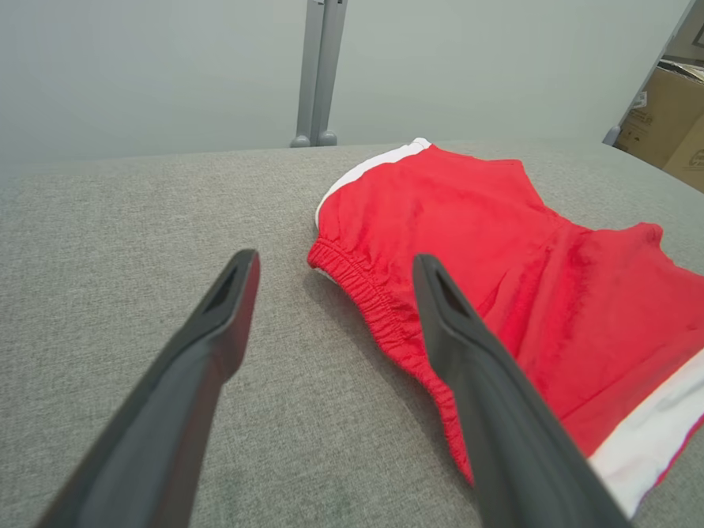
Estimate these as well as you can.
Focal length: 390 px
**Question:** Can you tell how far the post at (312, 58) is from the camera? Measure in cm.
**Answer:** Looks like 58.6 centimetres.

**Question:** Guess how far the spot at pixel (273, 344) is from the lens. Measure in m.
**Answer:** That's 0.199 metres.

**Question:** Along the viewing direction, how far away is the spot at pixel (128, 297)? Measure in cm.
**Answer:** It's about 20.1 centimetres away.

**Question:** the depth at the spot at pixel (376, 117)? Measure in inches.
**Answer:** Somewhere near 28.3 inches.

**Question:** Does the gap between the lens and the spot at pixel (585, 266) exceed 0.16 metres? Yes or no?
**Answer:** Yes.

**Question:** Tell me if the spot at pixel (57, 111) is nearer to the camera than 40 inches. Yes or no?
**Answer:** Yes.

